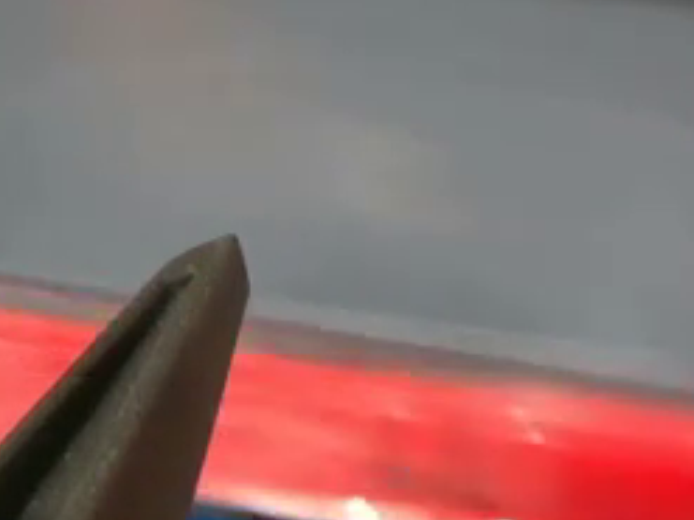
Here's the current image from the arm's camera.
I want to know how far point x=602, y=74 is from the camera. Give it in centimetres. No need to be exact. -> 26
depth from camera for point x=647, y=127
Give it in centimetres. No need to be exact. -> 24
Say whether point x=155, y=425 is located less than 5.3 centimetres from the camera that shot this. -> no
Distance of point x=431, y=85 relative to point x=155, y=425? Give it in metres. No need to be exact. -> 0.19
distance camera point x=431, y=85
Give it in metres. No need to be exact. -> 0.27
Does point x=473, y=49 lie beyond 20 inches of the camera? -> no
